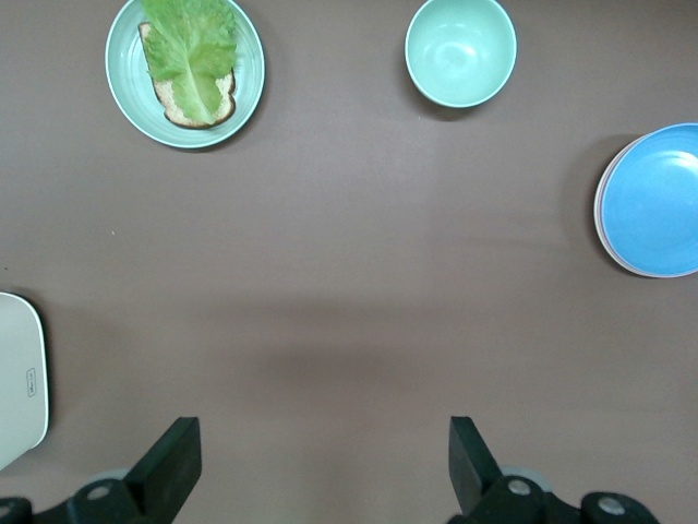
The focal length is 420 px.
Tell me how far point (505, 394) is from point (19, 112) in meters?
0.78

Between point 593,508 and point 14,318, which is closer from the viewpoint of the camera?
point 593,508

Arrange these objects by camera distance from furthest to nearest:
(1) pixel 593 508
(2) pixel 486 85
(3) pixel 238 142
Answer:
1. (3) pixel 238 142
2. (2) pixel 486 85
3. (1) pixel 593 508

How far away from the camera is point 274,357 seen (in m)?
0.60

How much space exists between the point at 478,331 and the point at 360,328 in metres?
0.17

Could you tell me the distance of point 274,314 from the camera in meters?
0.60

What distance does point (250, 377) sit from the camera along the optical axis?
1.998 ft

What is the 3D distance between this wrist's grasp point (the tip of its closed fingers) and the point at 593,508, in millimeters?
95

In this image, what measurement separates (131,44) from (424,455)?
695mm

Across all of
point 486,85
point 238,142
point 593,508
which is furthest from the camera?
point 238,142

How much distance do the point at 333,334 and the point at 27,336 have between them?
41.0 centimetres

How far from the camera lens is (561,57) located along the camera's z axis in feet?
1.82

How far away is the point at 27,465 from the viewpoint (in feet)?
2.06

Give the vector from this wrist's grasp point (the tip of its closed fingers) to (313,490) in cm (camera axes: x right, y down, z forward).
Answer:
(-4.8, 27.5, 47.0)

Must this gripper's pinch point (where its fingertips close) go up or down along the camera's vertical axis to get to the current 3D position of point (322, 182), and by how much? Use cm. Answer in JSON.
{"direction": "up", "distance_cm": 17.6}

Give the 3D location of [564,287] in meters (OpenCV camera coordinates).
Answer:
(0.300, 0.030, 0.596)

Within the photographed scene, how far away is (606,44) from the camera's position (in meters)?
0.55

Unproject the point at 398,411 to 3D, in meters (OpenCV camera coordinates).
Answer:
(0.067, 0.211, 0.617)

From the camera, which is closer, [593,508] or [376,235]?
[593,508]

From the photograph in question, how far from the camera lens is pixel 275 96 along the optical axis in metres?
0.56

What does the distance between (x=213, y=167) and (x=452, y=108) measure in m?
0.33

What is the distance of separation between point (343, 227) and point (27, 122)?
443 mm

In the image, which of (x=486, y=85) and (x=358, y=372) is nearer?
(x=486, y=85)

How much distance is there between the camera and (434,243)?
1.920 ft

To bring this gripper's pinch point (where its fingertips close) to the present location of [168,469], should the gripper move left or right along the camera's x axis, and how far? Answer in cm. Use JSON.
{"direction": "left", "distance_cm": 4.4}

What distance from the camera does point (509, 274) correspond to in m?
0.59

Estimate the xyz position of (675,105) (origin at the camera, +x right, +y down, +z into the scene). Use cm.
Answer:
(43.5, -21.7, 56.4)
